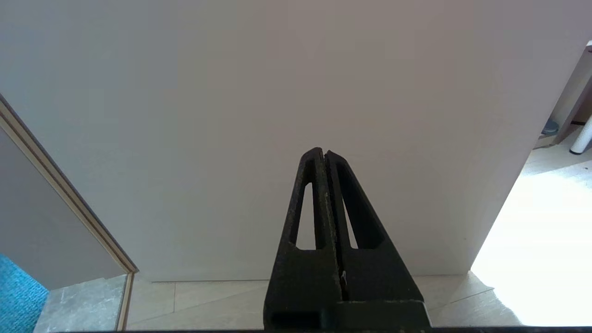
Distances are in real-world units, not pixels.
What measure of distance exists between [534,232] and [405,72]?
0.83m

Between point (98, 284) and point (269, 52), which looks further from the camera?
point (98, 284)

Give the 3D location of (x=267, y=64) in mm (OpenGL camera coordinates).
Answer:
(-41, 162, -451)

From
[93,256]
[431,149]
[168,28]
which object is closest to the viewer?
[168,28]

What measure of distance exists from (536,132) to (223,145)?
561 mm

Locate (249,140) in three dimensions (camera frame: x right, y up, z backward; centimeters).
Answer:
(-8.3, 5.8, -54.6)

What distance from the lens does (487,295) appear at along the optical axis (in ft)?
2.69

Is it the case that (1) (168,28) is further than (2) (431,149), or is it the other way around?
(2) (431,149)

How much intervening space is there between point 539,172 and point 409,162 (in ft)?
2.80

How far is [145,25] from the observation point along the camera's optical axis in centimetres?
41.5

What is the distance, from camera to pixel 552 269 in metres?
0.86

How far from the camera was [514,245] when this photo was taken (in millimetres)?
917

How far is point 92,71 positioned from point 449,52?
1.766ft

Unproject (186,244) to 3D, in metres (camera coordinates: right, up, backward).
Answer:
(-0.274, -0.180, -0.762)

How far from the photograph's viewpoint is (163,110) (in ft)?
1.66

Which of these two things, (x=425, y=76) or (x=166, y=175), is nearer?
(x=425, y=76)

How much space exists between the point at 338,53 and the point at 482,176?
394 millimetres

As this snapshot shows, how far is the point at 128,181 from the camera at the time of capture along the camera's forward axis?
0.62m

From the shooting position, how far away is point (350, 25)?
0.41m

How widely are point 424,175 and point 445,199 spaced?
0.09m

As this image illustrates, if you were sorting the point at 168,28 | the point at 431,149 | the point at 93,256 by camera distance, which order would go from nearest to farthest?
the point at 168,28, the point at 431,149, the point at 93,256

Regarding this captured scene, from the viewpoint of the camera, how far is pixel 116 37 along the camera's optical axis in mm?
426

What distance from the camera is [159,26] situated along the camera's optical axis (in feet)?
1.36
